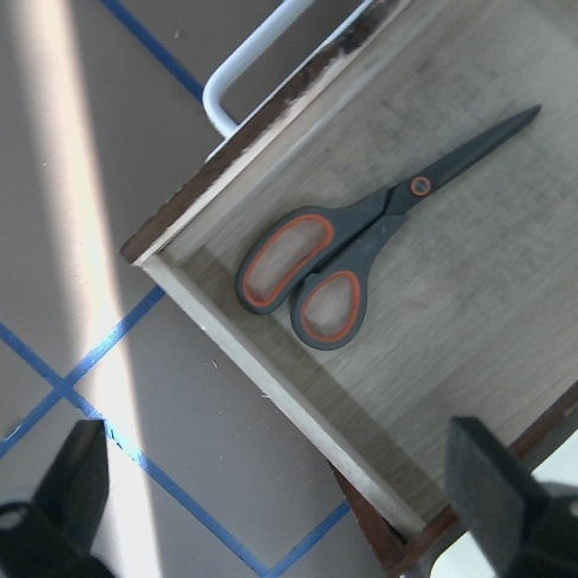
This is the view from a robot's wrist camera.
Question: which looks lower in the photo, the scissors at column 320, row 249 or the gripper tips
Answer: the gripper tips

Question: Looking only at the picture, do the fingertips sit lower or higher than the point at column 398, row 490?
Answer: higher

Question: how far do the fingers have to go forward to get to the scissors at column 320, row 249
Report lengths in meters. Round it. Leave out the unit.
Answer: 0.16

